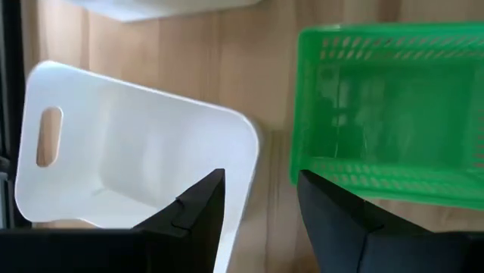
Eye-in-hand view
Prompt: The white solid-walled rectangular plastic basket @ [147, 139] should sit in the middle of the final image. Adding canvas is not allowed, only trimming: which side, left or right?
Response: right

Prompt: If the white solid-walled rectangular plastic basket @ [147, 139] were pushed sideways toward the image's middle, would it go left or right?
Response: right

